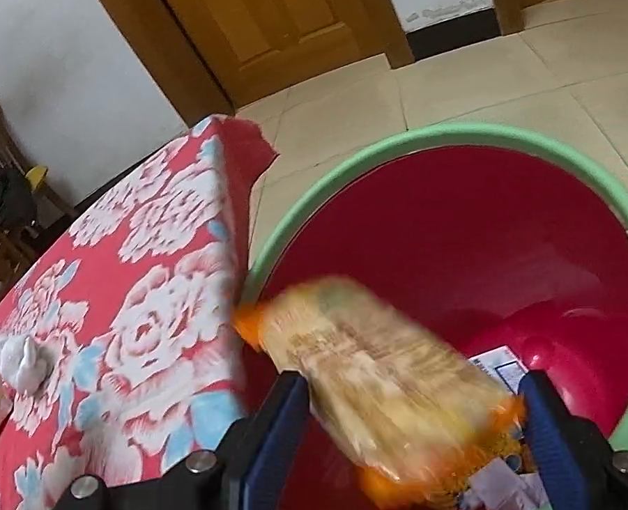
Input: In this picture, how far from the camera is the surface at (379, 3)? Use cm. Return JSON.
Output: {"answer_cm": 134.3}
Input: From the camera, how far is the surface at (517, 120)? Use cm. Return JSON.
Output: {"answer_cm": 101.8}
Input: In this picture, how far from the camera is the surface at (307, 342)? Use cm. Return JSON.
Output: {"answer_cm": 12.3}
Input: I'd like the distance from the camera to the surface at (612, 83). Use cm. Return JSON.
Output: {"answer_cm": 93.4}
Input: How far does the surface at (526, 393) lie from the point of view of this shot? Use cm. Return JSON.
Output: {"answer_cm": 9.7}
